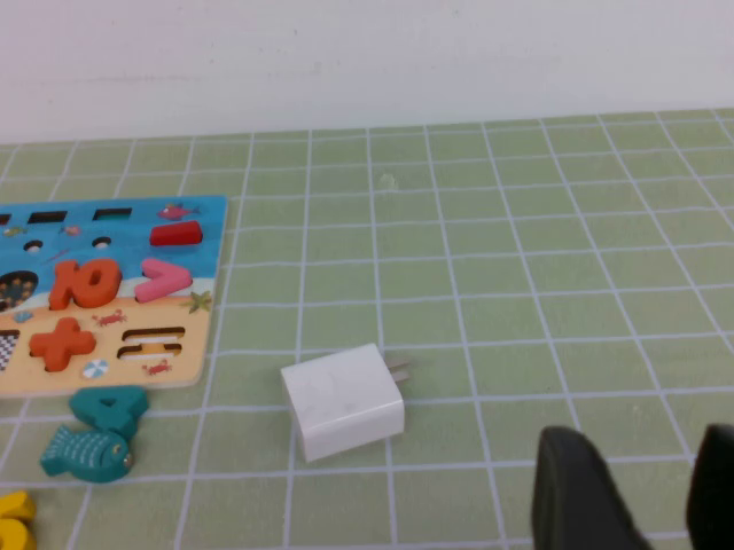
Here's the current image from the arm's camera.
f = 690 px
Q1. In terms of depth, which comes first from the camera: the point at (76, 179) or the board seen at (189, 356)?
A1. The board seen at (189, 356)

Q2. In terms of depth, which comes first from the camera: the point at (53, 472) or the point at (452, 268)?
A2. The point at (53, 472)

Q3. In terms of depth, which comes first from the camera: the point at (210, 444) or the point at (83, 171)?
A3. The point at (210, 444)

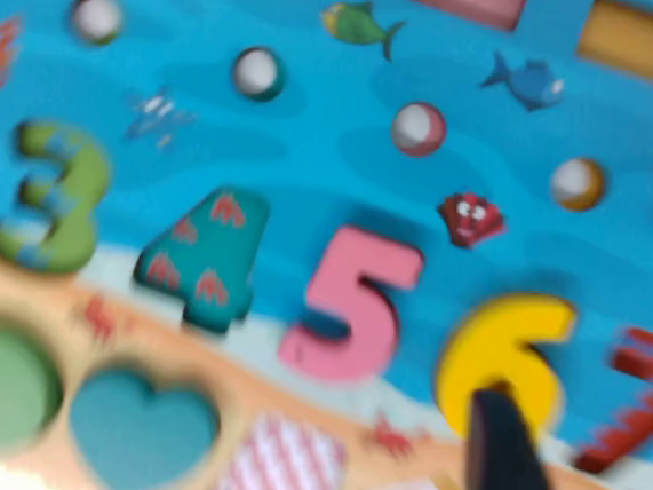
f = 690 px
Q4. In terms of depth, which comes first from the camera: the board seen at (307, 160) or the point at (506, 476)?
A4. The point at (506, 476)

